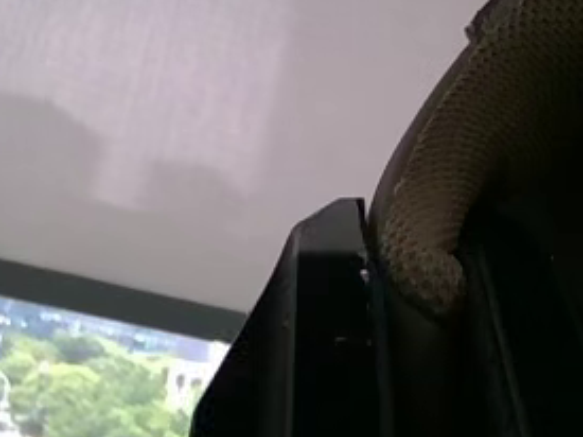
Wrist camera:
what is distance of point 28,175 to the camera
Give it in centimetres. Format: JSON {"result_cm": 50.4}
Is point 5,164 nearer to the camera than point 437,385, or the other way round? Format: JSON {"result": "point 437,385"}
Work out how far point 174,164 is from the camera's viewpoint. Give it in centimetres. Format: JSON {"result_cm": 52.0}
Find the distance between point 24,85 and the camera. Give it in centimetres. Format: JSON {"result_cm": 50.4}
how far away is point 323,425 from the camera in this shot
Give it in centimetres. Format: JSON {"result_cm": 6.5}
